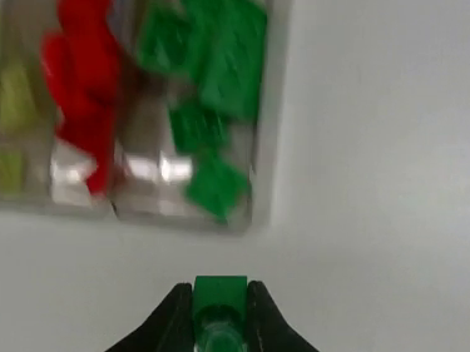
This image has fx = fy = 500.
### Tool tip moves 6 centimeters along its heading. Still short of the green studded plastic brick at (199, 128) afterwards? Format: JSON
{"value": true}

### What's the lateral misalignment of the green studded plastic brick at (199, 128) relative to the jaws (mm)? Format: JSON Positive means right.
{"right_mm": -18}

